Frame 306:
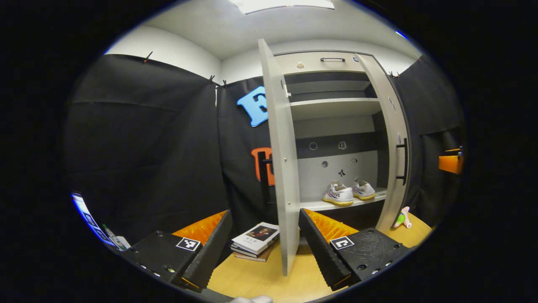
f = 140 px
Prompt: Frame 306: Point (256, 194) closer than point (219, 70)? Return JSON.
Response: {"value": true}

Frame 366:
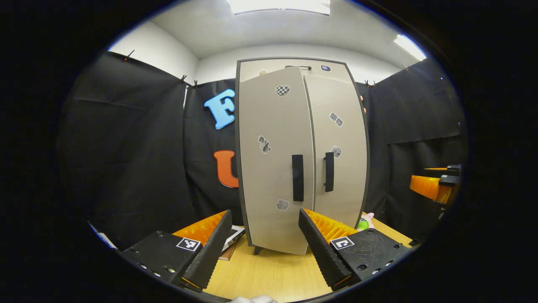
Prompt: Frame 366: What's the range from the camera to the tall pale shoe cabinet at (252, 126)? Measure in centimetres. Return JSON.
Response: {"value_cm": 40.1}

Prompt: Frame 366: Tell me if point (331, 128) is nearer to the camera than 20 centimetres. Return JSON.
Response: {"value": false}

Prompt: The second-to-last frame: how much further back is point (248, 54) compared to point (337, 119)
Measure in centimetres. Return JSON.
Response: {"value_cm": 69.1}

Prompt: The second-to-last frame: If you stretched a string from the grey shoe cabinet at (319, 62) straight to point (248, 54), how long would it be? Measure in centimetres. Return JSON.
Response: {"value_cm": 148.4}

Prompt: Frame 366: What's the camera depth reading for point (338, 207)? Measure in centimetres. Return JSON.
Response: {"value_cm": 35.8}

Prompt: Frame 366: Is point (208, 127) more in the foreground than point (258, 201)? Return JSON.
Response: {"value": false}

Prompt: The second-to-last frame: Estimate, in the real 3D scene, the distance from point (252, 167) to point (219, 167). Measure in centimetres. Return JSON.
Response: {"value_cm": 24.9}

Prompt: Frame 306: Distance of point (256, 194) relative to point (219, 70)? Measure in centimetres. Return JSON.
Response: {"value_cm": 176.6}

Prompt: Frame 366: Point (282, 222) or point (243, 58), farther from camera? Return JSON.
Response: {"value": "point (243, 58)"}

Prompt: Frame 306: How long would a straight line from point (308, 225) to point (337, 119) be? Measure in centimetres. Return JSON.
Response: {"value_cm": 67.4}

